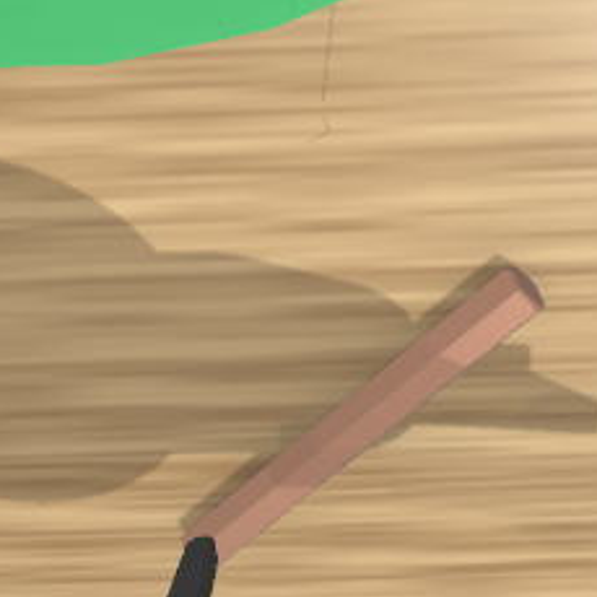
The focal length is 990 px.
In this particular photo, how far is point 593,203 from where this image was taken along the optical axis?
0.15 metres

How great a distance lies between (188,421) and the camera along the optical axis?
0.594 ft

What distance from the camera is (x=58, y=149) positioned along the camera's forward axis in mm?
158

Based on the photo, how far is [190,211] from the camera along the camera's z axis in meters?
0.16

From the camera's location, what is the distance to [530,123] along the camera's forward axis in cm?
14.5

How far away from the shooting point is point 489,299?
15.3 centimetres

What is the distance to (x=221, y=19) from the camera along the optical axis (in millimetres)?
122
